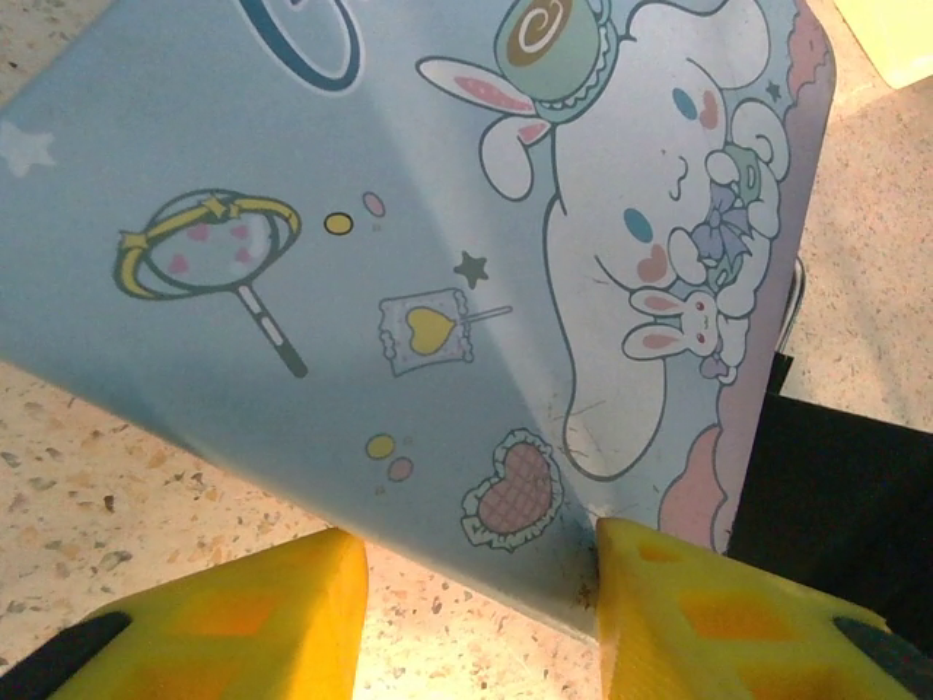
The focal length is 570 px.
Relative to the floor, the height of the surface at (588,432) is 0.073 meters.
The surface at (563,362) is 0.073 meters above the floor.
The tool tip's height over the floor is 0.064 meters.
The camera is 0.148 meters above the floor.
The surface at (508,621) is 0.000 meters above the floor.
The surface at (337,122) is 0.070 meters above the floor.
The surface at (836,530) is 0.085 meters above the floor.
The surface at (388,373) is 0.070 meters above the floor.
